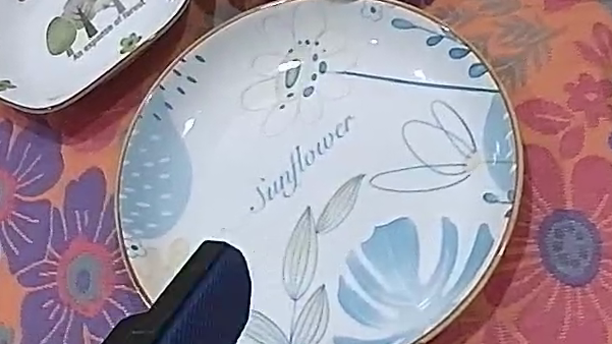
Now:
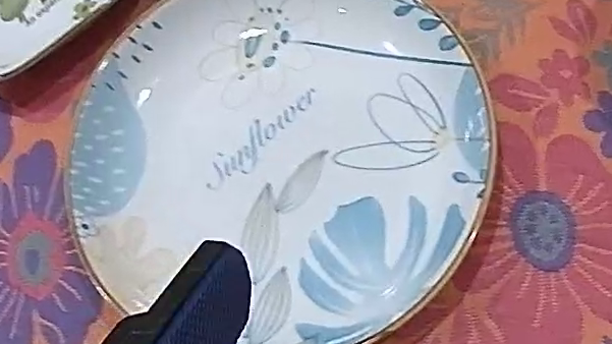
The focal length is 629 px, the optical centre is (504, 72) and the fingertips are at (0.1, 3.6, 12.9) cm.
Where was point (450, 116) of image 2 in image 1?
[480, 140]
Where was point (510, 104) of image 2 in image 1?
[537, 127]
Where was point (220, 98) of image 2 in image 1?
[261, 126]
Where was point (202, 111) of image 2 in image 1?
[244, 139]
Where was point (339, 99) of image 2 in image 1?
[375, 125]
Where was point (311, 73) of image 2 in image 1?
[347, 102]
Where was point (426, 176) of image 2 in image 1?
[457, 197]
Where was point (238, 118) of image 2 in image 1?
[279, 145]
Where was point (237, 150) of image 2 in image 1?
[279, 175]
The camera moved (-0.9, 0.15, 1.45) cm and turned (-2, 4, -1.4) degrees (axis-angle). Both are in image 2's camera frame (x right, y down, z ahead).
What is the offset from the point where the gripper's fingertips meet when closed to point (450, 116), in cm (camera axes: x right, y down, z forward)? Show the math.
In image 1: (480, 140)
Lens distortion: too large to triangulate
Estimated depth ≈ 28.8 cm
Right of the camera = (x - centre x) · depth / focal length = (450 - 504) · 28.8 / 629 = -2.5 cm
Down from the camera = (y - centre y) · depth / focal length = (116 - 72) · 28.8 / 629 = 2.0 cm
Offset = (right, down, depth) - fingertips = (-2.5, 2.0, 28.8) - (0.1, 3.6, 12.9) = (-2.6, -1.6, 15.9) cm
Between the fingers? no
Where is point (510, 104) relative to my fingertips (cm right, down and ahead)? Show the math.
In image 1: (537, 127)
Lens distortion: small
Corrected for the turn = (537, 127) rotated by (2, -4, 1.4) degrees = (492, 105)
Disparity in x = 492 - 510 = -18 px
Pixels from centre = 492 - 504 = -12 px
Depth = (focal length · move right - pixels from centre · move ahead) / disparity = (629 · (-0.9) - (-12) · 1.45) / (-18) = (-566.1 - (-17.4)) / (-18) = -548.7 / (-18) = 30.5 cm
Right of the camera = (x - centre x) · depth / focal length = (510 - 504) · 30.5 / 629 = 0.3 cm
Down from the camera = (y - centre y) · depth / focal length = (104 - 72) · 30.5 / 629 = 1.6 cm
Offset = (right, down, depth) - fingertips = (0.3, 1.6, 30.5) - (0.1, 3.6, 12.9) = (0.2, -2.0, 17.6) cm
Between the fingers? no
